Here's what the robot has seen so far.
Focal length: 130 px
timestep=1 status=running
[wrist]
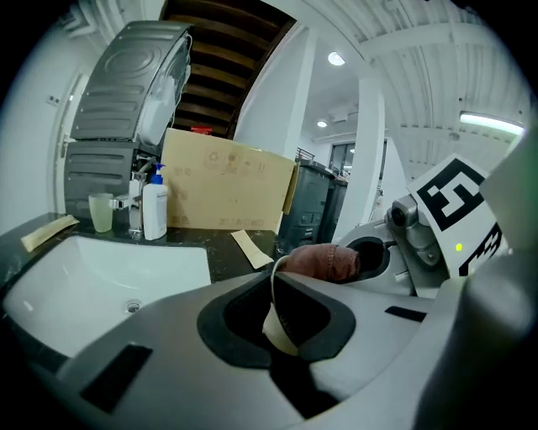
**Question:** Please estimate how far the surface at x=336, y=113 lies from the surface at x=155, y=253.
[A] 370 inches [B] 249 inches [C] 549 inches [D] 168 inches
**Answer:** B

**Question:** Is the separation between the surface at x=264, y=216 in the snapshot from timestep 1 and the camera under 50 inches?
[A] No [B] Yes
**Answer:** B

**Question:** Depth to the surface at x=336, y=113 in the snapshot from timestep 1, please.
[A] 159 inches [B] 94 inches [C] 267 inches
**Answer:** A

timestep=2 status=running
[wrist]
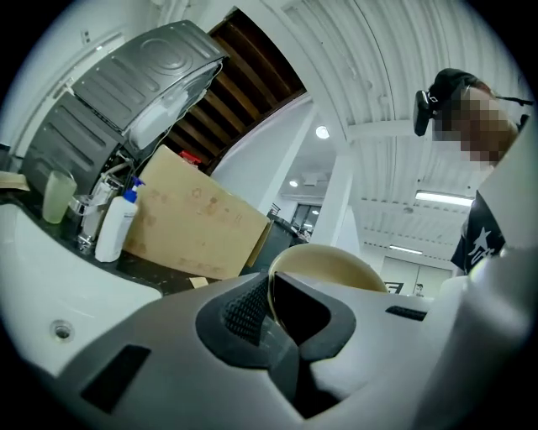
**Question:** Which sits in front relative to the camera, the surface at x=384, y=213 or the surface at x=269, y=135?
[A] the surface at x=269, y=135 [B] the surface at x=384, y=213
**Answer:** A

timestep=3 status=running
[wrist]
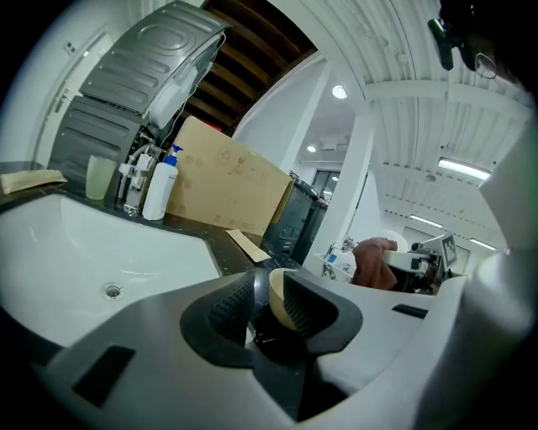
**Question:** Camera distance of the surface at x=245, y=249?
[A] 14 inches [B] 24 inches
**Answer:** A

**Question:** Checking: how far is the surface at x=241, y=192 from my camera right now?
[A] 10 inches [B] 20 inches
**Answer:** B

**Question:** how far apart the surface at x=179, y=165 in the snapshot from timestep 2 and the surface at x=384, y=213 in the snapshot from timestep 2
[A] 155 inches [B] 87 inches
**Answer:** A

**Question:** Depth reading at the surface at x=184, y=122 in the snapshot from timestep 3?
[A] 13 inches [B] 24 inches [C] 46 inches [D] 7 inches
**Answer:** A

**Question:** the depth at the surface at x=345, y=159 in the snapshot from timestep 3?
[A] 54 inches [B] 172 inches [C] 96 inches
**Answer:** A

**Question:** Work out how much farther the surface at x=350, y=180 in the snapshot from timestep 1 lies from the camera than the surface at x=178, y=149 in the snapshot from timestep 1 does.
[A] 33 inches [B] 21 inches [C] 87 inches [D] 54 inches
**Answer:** A

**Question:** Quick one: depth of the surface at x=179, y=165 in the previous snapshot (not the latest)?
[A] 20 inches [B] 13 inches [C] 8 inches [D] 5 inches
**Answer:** B

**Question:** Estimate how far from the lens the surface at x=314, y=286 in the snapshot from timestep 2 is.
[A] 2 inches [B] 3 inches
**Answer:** B

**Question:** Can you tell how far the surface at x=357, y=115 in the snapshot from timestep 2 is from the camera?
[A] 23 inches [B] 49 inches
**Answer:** B

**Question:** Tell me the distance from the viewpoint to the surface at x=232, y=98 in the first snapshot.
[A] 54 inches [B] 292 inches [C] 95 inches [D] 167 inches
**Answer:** A

